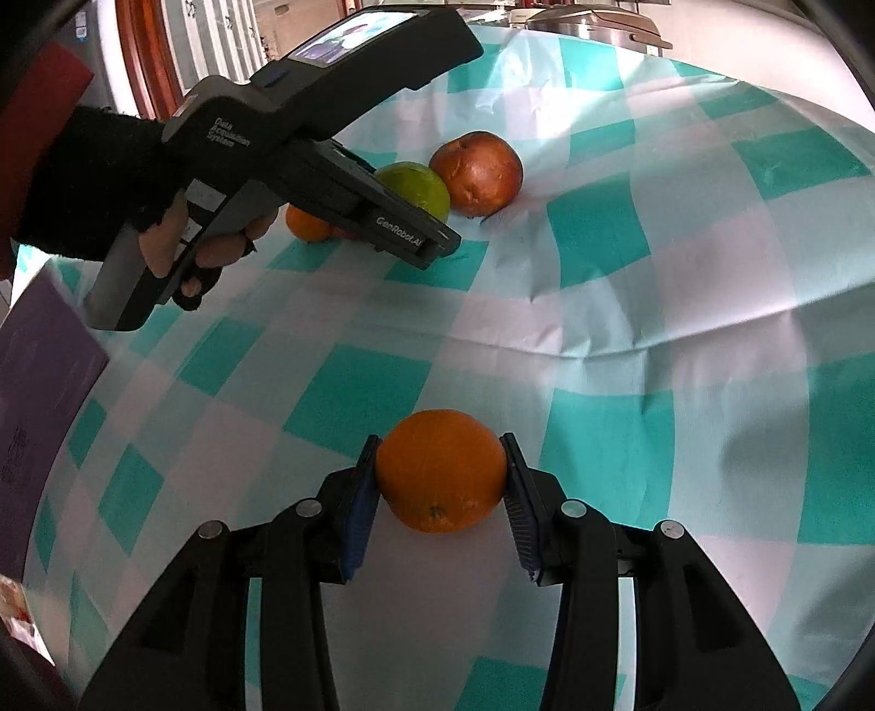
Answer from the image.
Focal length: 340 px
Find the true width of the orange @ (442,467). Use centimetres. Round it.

4 centimetres

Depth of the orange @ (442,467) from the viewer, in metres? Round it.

0.09 metres

